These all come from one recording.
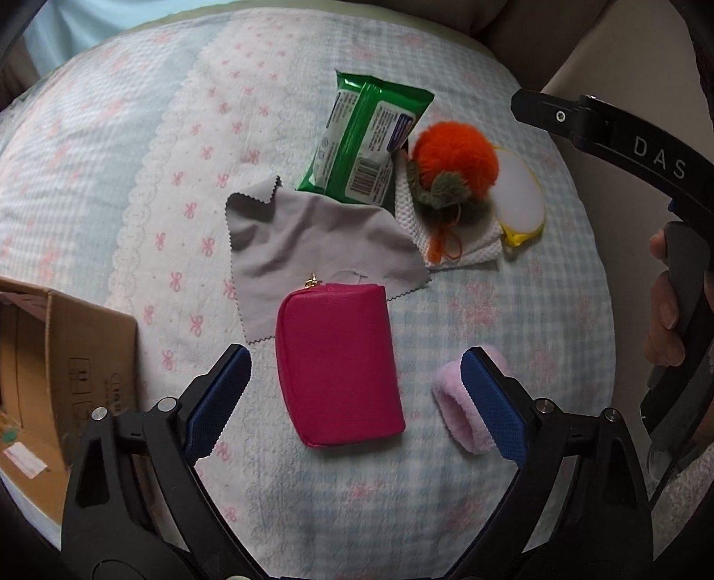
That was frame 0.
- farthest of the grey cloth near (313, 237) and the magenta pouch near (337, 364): the grey cloth
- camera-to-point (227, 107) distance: 24.2 cm
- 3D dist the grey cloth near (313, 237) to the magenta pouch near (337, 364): 10.8 cm
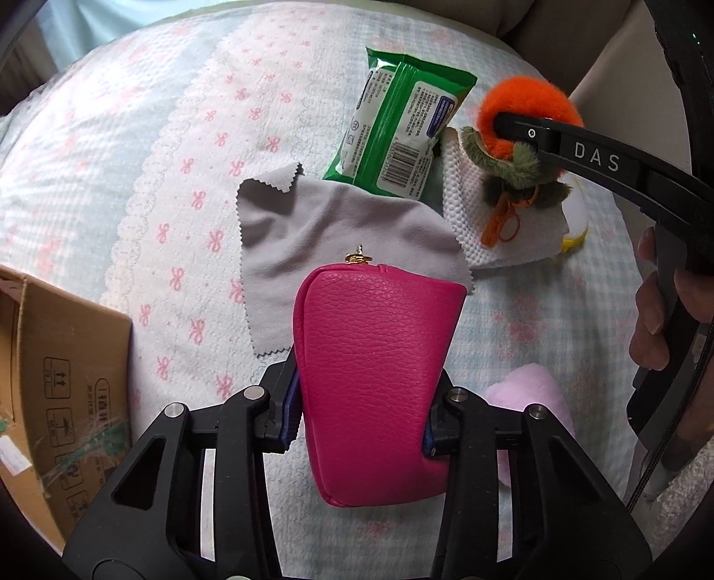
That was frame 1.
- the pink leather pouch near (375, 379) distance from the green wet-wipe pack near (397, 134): 15.3 cm
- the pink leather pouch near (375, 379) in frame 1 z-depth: 8.2 cm
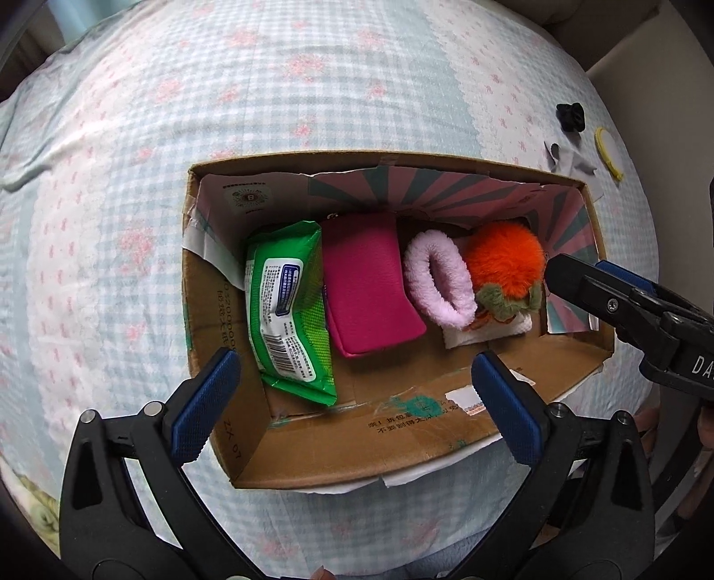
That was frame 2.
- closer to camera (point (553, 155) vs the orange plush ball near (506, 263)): the orange plush ball near (506, 263)
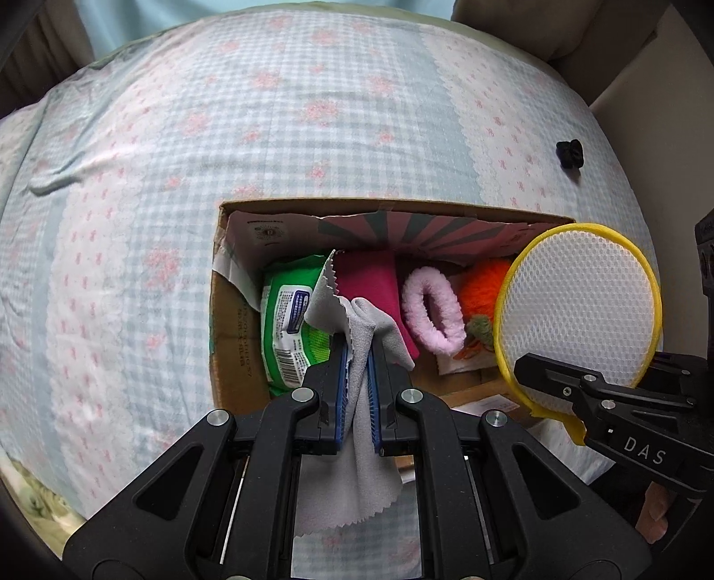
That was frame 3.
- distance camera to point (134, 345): 21.2 cm
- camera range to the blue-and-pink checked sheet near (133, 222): 24.2 cm
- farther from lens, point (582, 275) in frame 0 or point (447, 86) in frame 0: point (447, 86) in frame 0
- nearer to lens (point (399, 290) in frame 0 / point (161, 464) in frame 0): point (161, 464) in frame 0
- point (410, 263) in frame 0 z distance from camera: 22.8 cm
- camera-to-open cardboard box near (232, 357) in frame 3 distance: 16.8 cm
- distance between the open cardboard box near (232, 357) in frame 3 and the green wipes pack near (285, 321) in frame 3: 4.8 cm
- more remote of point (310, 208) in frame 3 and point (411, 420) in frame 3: point (310, 208) in frame 3
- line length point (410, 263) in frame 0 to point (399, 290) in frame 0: 2.6 cm
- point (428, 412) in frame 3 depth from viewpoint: 6.8 cm
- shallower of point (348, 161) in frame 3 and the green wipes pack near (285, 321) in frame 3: the green wipes pack near (285, 321) in frame 3
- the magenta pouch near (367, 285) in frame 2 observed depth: 19.2 cm
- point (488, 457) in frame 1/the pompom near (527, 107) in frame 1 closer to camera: point (488, 457) in frame 1
